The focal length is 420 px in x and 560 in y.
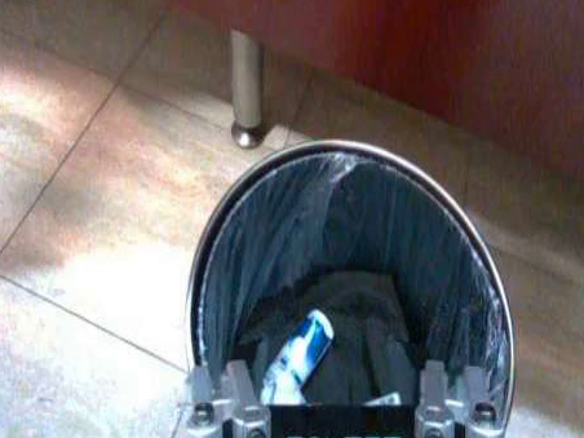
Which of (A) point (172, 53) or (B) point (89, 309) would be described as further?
(A) point (172, 53)

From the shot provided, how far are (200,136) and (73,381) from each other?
34.2 cm

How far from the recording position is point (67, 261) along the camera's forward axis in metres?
0.609

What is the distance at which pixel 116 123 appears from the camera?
723 millimetres

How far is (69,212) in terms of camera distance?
64.3cm

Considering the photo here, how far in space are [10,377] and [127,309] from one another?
0.146 meters

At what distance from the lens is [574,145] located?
0.463 meters

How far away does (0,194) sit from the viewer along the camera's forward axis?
0.647 m

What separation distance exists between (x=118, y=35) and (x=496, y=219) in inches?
28.83

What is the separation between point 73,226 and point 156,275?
143mm

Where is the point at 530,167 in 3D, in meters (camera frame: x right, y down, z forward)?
(0.433, -0.070, 0.750)

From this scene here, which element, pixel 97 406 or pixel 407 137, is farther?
pixel 407 137

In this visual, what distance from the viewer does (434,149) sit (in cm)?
75.2

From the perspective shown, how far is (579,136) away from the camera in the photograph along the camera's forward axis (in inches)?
17.94

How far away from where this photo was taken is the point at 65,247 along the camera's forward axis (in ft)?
2.032

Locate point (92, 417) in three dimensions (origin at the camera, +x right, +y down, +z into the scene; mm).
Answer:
(-245, 184, 524)

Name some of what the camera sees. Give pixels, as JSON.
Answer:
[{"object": "trash bin", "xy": [265, 180]}]

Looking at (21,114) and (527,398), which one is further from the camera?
(21,114)
